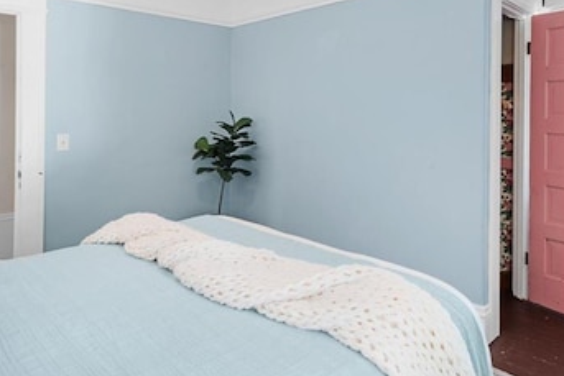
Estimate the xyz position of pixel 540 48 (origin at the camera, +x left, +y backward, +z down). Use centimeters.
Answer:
(-175, -275, -94)

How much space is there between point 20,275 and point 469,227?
212 centimetres

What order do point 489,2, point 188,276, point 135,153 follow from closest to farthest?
point 188,276, point 489,2, point 135,153

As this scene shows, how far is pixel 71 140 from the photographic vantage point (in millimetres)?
3065

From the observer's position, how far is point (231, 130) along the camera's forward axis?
3.60 metres

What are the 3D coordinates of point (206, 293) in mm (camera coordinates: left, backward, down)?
(227, -1438, 313)

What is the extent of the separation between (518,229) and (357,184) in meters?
1.21

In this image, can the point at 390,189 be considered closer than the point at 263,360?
No

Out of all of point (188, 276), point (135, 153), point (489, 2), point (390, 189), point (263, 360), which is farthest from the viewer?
point (135, 153)

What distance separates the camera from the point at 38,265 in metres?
1.77

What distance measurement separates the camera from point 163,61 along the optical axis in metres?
3.39

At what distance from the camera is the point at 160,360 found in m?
1.12

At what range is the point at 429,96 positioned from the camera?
2.51 meters

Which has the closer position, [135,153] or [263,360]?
[263,360]

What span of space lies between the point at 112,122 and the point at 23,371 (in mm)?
2375

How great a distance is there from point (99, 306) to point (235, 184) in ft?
8.44

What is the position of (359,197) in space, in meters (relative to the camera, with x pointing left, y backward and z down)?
(-0.53, -2.99, 0.05)

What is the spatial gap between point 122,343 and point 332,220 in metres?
2.14

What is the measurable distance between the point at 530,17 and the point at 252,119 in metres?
2.23

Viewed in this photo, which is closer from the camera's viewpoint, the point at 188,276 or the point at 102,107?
the point at 188,276

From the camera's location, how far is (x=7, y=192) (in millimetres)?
3874

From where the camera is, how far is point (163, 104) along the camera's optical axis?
136 inches

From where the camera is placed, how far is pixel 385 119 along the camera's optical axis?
2750 mm
